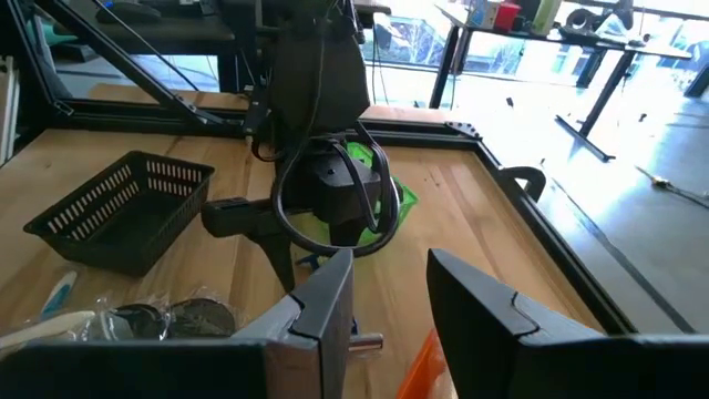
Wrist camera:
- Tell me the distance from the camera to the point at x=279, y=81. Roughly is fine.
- 8 inches
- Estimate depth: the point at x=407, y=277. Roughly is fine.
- 16 inches
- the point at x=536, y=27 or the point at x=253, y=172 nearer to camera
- the point at x=253, y=172
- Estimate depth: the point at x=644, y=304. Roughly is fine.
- 63 inches
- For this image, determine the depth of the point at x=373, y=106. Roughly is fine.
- 30 inches
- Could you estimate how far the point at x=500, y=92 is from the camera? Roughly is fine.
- 142 inches
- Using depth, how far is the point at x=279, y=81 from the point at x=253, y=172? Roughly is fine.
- 14 inches
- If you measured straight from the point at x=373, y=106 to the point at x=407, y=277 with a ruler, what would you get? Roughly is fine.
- 18 inches
